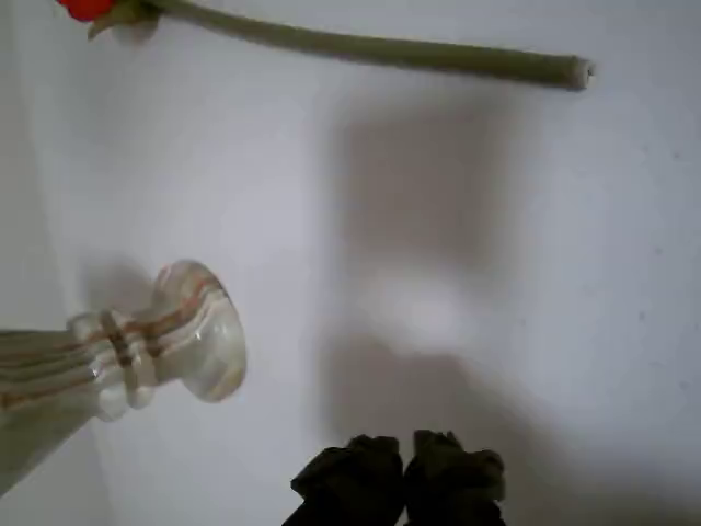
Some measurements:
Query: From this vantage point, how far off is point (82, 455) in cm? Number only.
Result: 52.4
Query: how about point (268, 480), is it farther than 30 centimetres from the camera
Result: No
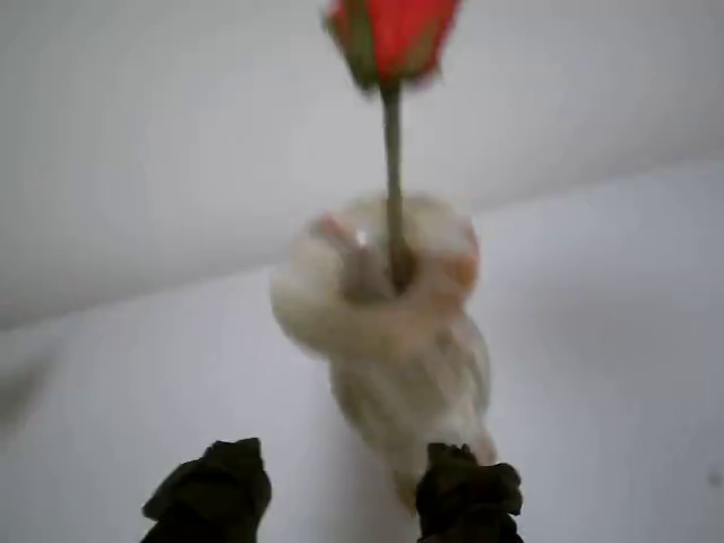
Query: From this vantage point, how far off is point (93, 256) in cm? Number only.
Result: 55.5
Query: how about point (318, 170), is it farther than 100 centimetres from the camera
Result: No
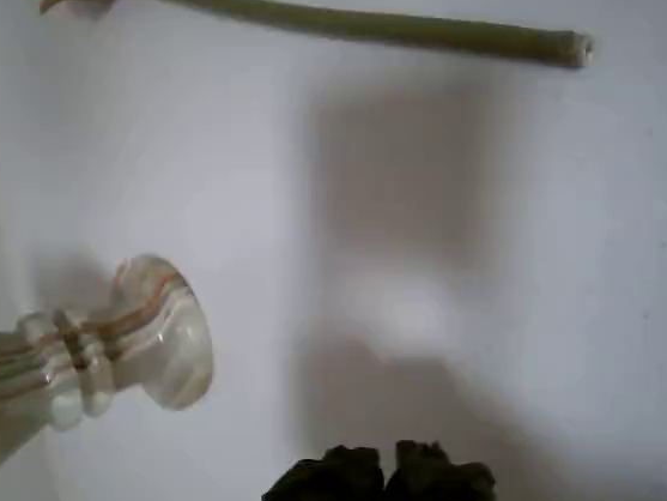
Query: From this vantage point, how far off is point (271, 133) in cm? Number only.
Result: 12.0
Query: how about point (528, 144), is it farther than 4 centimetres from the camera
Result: Yes
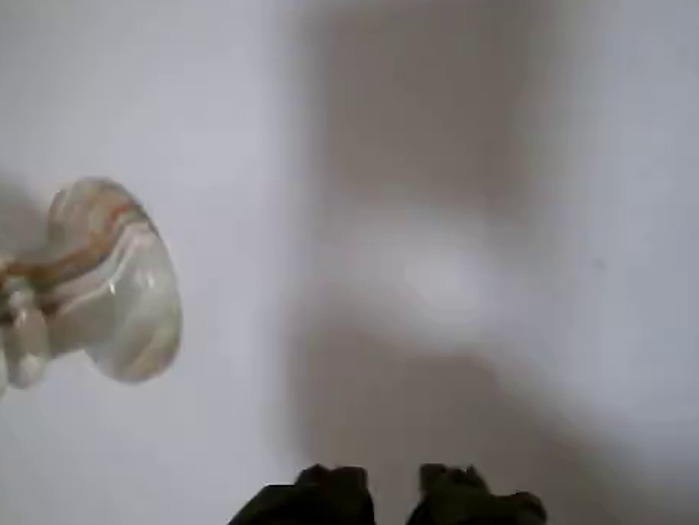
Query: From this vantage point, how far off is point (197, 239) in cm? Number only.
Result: 14.3
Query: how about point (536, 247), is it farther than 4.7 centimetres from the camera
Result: Yes
